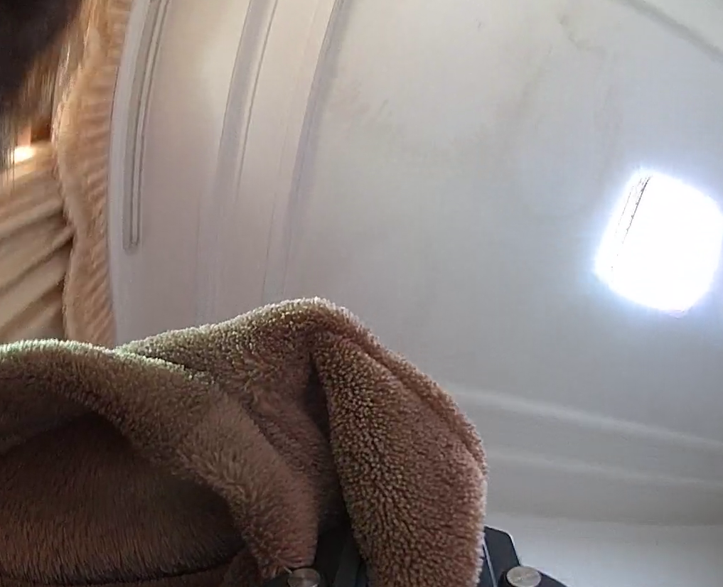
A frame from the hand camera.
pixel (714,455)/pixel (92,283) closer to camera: pixel (92,283)
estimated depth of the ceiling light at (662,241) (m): 1.57
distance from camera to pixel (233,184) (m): 1.74
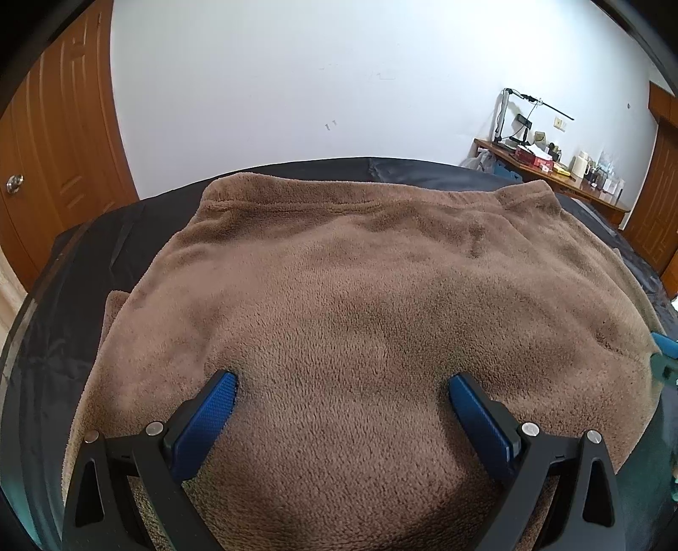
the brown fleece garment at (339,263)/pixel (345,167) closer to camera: brown fleece garment at (339,263)
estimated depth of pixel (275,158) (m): 1.31
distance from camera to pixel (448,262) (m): 0.15
